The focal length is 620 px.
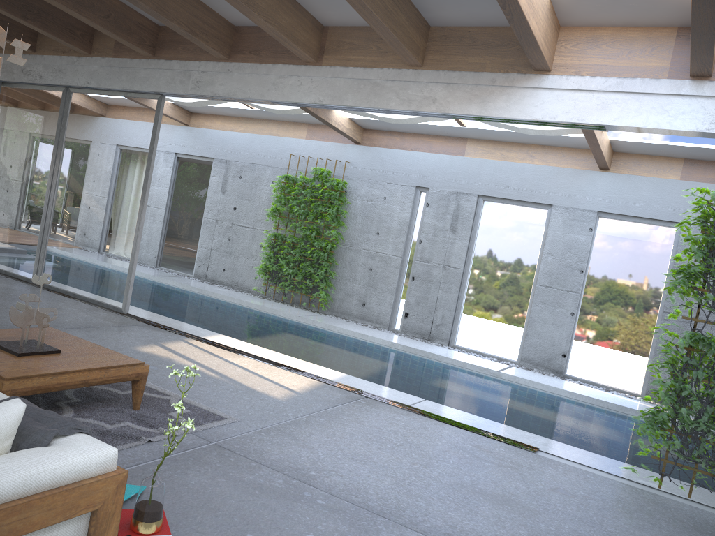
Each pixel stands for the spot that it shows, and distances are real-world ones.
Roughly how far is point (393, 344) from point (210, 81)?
4.60 metres

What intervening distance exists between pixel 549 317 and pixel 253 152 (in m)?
6.39

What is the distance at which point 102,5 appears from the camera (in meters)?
6.69

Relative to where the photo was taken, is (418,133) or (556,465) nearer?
(556,465)

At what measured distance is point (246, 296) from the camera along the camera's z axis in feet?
37.2

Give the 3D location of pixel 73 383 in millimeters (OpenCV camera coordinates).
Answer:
(-1746, 711, 3809)

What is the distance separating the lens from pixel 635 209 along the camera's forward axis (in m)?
8.74

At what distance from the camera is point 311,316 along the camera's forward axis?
10.4m

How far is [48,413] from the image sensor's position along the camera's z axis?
99.9 inches

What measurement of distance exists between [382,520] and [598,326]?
656cm

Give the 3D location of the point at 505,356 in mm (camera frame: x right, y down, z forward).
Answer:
(2290, 1381, 9604)

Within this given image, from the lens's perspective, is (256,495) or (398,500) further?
(398,500)

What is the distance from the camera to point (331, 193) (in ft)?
35.5

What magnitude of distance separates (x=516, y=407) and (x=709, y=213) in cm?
318

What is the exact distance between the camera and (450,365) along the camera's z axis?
877 centimetres

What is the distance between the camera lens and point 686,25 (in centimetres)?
466

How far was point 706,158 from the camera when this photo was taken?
27.4 feet

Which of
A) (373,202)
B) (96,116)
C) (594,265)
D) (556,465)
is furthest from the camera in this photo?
(373,202)

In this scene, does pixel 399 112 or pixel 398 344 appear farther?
pixel 398 344

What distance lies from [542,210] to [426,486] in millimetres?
6383

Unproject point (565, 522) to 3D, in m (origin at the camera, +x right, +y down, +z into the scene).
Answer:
(1.29, 1.57, 3.82)

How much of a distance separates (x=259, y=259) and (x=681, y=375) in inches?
335

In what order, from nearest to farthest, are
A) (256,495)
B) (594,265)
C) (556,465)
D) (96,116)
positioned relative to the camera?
(256,495), (556,465), (96,116), (594,265)
